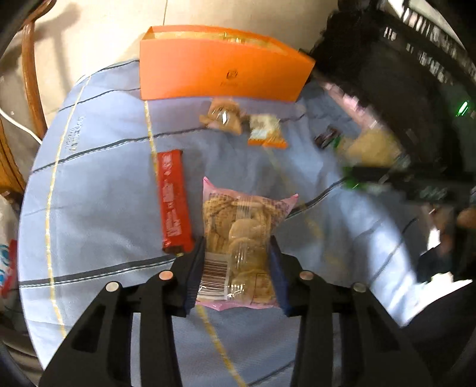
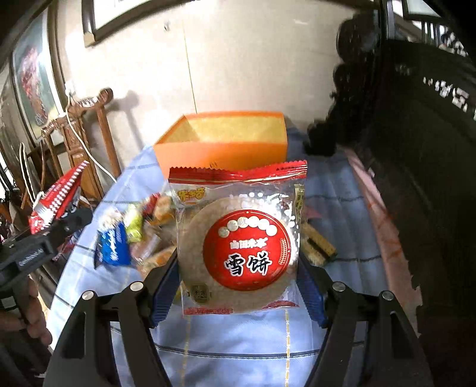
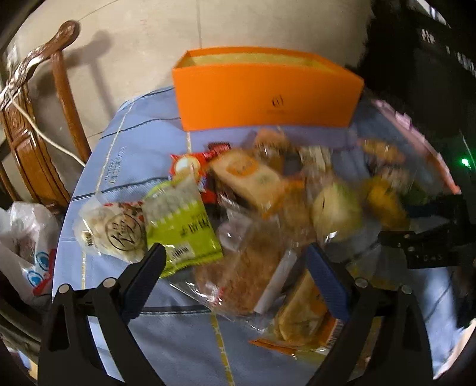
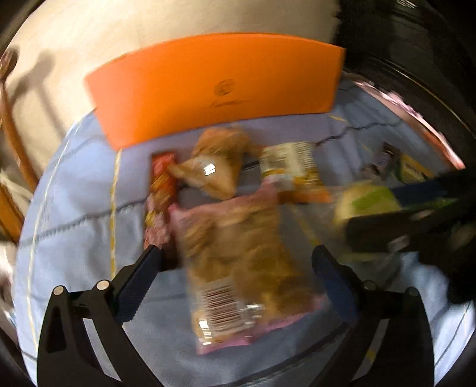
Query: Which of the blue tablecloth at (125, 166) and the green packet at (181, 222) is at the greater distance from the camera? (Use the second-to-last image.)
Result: Of the blue tablecloth at (125, 166) and the green packet at (181, 222), the more remote from the camera is the blue tablecloth.
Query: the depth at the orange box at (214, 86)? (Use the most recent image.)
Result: The z-distance from the camera to the orange box at (214, 86) is 7.0 inches.
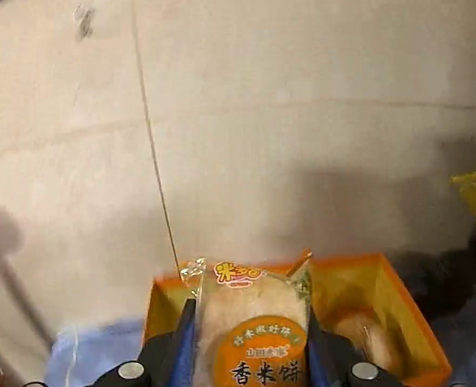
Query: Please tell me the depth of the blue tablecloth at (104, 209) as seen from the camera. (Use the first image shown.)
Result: The camera's distance to the blue tablecloth at (104, 209) comes out to 6.2 inches.
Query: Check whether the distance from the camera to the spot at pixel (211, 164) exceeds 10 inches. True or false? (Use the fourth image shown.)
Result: False
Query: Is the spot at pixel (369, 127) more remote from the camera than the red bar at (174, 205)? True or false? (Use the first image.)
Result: True
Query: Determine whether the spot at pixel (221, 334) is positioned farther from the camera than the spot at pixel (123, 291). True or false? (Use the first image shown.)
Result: True
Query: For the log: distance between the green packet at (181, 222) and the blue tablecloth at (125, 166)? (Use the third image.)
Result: The distance from the green packet at (181, 222) to the blue tablecloth at (125, 166) is 6.8 inches.
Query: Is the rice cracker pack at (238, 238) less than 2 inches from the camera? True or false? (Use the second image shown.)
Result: False
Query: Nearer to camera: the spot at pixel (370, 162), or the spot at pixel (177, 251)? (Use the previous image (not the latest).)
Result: Weighing the spot at pixel (370, 162) against the spot at pixel (177, 251) for camera distance, the nearer is the spot at pixel (177, 251).
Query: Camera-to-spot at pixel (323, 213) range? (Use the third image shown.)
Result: The camera's distance to the spot at pixel (323, 213) comes out to 6.4 inches.
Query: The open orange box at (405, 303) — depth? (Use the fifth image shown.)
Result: The open orange box at (405, 303) sits 14.5 inches from the camera.
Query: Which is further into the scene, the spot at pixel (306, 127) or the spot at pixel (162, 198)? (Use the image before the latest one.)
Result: Looking at the spot at pixel (306, 127) and the spot at pixel (162, 198), the one further back is the spot at pixel (306, 127).
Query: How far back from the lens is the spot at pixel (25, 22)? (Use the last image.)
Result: Measured from the camera, the spot at pixel (25, 22) is 11.6 inches away.
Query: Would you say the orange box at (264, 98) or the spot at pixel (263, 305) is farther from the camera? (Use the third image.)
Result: Depth comparison of the orange box at (264, 98) and the spot at pixel (263, 305): the farther is the orange box at (264, 98).
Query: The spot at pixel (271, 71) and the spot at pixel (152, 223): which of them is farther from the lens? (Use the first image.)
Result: From the camera's viewpoint, the farther of the spot at pixel (271, 71) and the spot at pixel (152, 223) is the spot at pixel (271, 71).
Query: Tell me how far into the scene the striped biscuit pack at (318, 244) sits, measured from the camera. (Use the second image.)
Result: From where the picture was taken, the striped biscuit pack at (318, 244) is about 12.0 inches away.
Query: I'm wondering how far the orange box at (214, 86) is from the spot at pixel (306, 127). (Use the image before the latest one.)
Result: The 3D distance between the spot at pixel (306, 127) and the orange box at (214, 86) comes to 4.9 inches.
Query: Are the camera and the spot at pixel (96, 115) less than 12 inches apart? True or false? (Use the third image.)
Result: False
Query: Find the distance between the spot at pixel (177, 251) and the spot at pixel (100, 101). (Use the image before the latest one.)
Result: The spot at pixel (177, 251) and the spot at pixel (100, 101) are 7.2 inches apart.
